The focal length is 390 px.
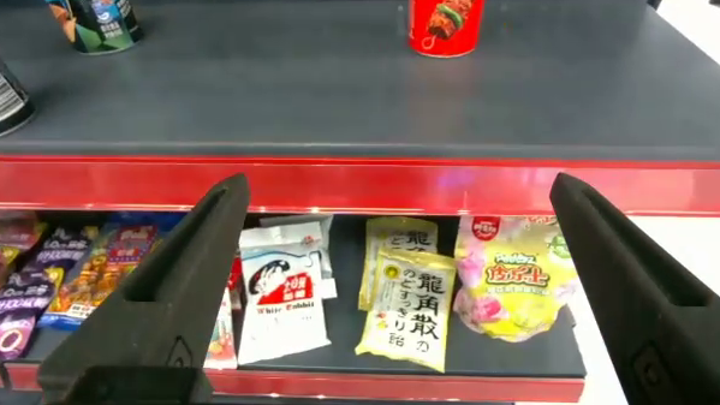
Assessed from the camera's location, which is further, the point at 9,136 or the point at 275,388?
the point at 275,388

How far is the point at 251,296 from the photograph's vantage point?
634 millimetres

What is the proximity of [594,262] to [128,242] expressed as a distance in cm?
79.4

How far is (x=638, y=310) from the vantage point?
0.266 feet

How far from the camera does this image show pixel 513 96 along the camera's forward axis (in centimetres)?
31.4

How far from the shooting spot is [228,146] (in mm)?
280

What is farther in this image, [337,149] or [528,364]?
[528,364]

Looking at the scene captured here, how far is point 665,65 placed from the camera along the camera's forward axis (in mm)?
344

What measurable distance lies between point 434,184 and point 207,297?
19.6 centimetres

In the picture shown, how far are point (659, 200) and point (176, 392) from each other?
0.31 meters

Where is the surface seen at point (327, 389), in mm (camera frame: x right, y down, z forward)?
(-48, 286, 604)

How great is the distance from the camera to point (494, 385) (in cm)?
58.1

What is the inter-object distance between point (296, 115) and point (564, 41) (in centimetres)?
27.9

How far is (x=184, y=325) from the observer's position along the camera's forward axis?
0.275 ft

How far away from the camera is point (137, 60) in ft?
1.27

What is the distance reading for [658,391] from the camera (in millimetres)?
75

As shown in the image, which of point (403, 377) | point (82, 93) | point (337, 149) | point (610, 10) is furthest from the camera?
point (403, 377)

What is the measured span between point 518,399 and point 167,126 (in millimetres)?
602

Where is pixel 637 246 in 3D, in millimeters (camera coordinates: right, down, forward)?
(65, 10, 91)

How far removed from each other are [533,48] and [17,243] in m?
0.94

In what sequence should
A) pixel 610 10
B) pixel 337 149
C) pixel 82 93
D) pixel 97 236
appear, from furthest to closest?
1. pixel 97 236
2. pixel 610 10
3. pixel 82 93
4. pixel 337 149

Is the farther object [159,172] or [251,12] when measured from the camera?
[251,12]

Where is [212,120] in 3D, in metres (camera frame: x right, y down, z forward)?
(-0.113, -0.063, 0.305)
